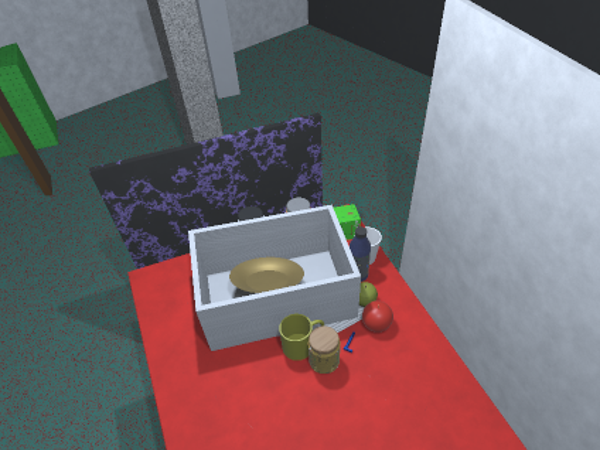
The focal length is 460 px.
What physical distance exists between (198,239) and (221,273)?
145 mm

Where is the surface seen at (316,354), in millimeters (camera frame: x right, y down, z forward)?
(36, 293, 1016)

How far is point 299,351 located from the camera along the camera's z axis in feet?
3.516

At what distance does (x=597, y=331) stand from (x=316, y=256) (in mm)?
737

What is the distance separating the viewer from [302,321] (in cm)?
110.8

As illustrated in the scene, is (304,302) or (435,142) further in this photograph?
(435,142)

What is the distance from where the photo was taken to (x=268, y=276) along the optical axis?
1221 mm

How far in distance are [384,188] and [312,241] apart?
5.546 feet

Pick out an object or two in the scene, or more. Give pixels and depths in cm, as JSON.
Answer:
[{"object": "jar", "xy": [324, 350], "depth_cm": 100.2}, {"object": "bottle", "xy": [361, 251], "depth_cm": 117.9}, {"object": "mug", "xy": [296, 330], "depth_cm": 113.9}, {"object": "plate", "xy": [266, 275], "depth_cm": 122.8}]

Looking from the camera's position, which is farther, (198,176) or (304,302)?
(198,176)

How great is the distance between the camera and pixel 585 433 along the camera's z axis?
1.095 m

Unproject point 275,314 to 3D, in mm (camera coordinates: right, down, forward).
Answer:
(-60, 215, 1089)

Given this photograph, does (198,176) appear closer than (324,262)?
No

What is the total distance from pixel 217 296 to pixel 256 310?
226 mm

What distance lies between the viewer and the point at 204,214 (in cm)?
162.9

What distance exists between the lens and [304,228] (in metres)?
1.267

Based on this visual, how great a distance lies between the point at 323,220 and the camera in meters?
1.260

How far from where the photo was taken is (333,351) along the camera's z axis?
1.012 meters
